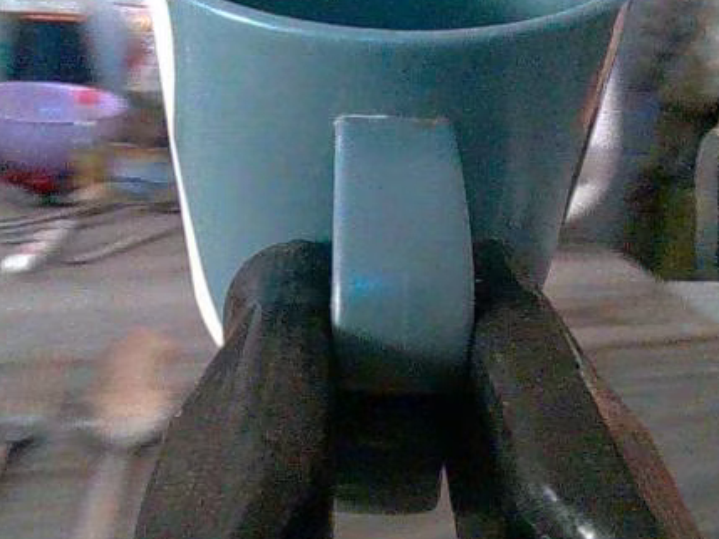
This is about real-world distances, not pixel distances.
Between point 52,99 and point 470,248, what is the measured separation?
0.670 metres

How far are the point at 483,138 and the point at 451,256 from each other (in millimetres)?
25

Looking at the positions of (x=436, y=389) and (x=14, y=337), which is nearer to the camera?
(x=436, y=389)

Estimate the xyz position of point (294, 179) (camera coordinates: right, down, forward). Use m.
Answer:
(-0.009, -0.013, 0.094)

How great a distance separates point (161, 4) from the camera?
0.318 ft

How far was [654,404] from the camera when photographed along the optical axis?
346 mm

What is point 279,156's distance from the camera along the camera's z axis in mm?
93

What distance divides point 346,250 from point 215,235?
0.048 meters

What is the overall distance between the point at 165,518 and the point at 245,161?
0.055 m

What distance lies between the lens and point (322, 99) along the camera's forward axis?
85mm

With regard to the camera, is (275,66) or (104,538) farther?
(104,538)

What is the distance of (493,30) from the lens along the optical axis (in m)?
0.081

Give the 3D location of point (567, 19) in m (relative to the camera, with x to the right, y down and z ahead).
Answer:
(0.027, -0.032, 0.086)

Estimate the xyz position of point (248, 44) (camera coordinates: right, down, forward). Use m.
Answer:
(-0.014, -0.029, 0.085)

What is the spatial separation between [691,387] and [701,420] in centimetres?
3.1

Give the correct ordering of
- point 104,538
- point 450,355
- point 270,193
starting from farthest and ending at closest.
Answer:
point 104,538 > point 270,193 > point 450,355

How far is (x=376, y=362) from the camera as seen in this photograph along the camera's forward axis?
0.072 metres

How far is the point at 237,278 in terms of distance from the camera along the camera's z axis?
91mm

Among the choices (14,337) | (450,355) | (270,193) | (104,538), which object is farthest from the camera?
(14,337)

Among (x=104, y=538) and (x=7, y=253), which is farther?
(x=7, y=253)

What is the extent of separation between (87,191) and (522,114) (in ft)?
1.642

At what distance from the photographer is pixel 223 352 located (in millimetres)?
72

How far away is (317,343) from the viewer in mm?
71
